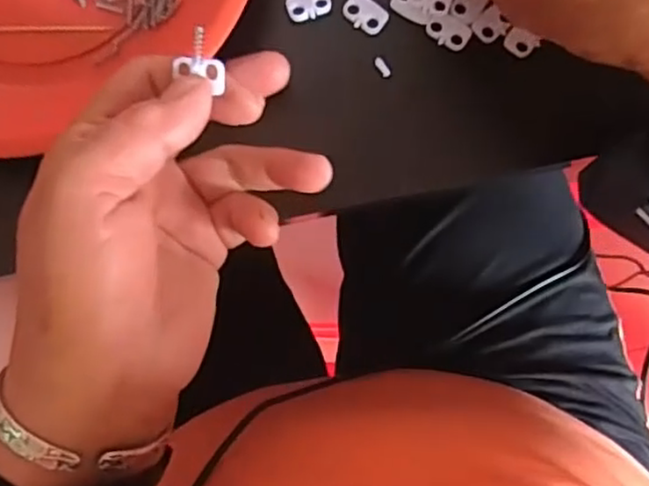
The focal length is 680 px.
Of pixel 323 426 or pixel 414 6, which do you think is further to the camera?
pixel 323 426

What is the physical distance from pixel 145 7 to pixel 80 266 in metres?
0.140

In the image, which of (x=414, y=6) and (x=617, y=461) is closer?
(x=414, y=6)

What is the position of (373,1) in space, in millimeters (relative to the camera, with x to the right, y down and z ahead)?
(21, -103, 288)

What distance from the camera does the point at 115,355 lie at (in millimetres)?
205

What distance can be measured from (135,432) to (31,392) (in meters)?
0.035

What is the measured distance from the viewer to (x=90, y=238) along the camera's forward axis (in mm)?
194

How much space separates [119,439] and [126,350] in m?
0.030

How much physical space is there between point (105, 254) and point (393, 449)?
0.171 m

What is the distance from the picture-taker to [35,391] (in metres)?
0.201

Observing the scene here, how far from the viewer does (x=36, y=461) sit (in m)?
0.203

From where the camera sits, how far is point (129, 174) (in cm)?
20.7

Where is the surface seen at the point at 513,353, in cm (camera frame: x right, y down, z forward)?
(11.1, 6.5, 39.9)

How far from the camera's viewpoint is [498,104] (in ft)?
1.134

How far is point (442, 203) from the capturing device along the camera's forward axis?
404mm

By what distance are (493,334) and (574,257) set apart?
6.9cm

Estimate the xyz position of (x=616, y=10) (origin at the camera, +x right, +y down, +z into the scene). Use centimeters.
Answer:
(9.0, -7.2, 21.0)

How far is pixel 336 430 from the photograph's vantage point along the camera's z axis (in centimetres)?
32.2

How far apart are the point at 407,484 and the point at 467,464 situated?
3.2 cm

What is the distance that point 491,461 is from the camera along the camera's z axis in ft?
0.991
